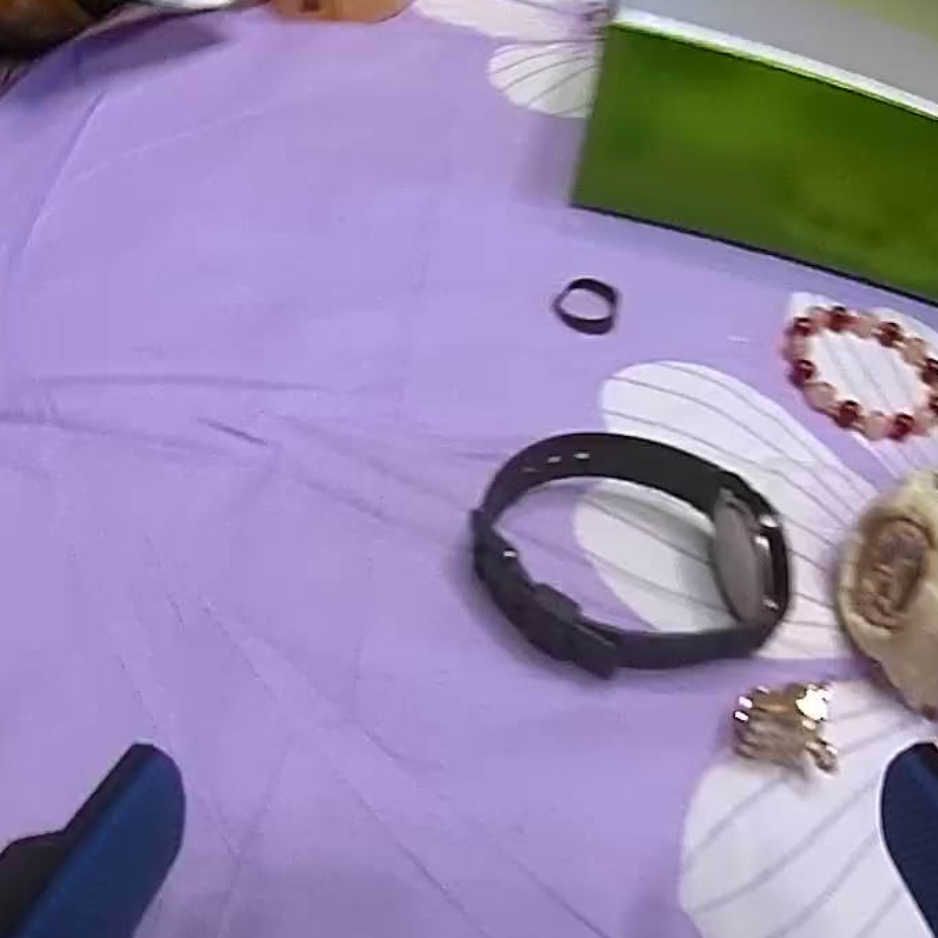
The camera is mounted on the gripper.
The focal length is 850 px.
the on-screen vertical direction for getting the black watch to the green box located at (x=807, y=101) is up
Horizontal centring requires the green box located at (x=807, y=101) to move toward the left.
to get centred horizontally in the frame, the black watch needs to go left.
